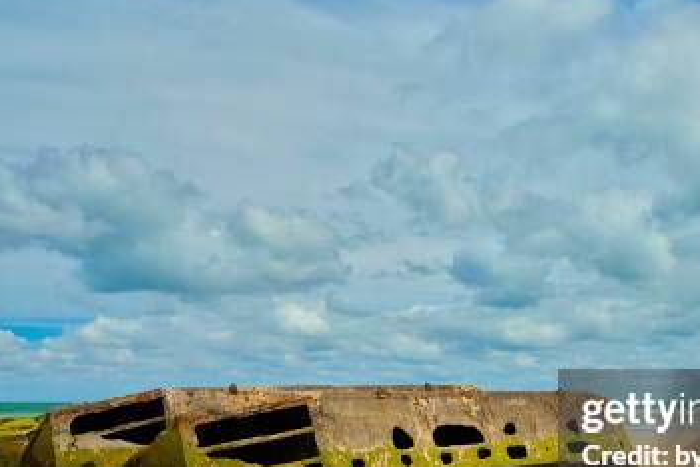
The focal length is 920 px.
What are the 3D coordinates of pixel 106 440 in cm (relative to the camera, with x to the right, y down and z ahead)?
(-352, 302, 1362)

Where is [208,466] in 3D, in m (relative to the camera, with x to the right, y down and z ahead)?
(-1.60, 2.66, 10.50)

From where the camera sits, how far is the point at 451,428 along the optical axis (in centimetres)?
1308

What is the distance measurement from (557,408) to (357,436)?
3441 millimetres

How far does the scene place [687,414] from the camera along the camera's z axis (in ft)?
95.8

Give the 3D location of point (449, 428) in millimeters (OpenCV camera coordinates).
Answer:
(1443, 2828, 13067)

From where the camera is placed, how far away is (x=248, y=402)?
13006 millimetres

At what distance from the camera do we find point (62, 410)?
13.3m

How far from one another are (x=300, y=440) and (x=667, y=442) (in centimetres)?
1726

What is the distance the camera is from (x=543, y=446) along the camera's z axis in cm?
1306

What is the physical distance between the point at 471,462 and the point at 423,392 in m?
1.20

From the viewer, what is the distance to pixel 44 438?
525 inches

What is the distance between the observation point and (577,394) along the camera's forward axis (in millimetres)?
13710

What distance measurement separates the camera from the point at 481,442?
12.8 metres

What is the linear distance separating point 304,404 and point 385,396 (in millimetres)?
1255

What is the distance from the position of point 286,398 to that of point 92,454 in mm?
3135

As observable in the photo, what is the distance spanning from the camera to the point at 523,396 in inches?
526

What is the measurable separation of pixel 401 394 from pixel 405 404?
0.53ft
